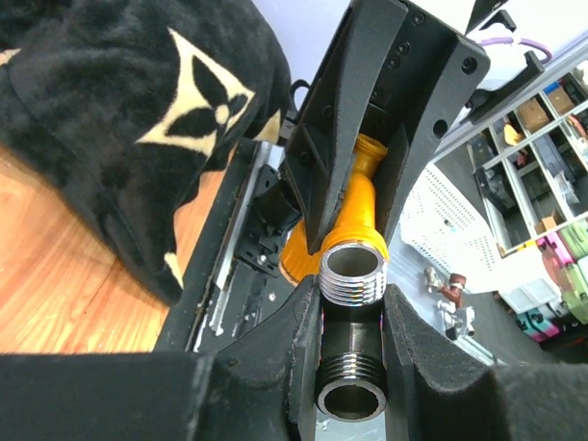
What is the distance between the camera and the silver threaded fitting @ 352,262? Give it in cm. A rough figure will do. approximately 14 cm
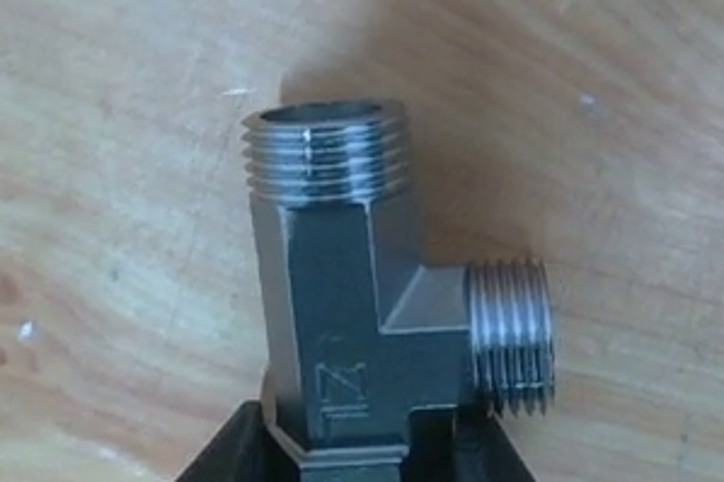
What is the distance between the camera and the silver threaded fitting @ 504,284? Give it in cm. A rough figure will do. approximately 13 cm
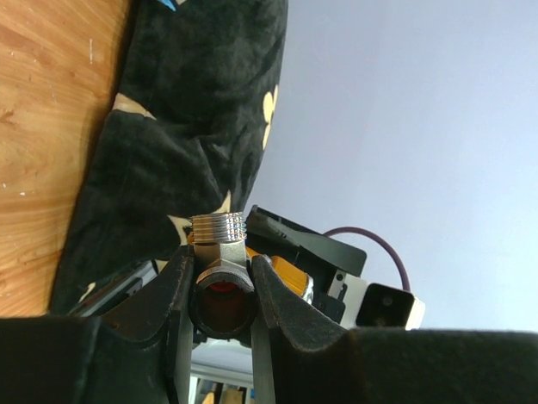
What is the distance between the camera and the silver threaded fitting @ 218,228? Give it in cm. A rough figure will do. approximately 13 cm
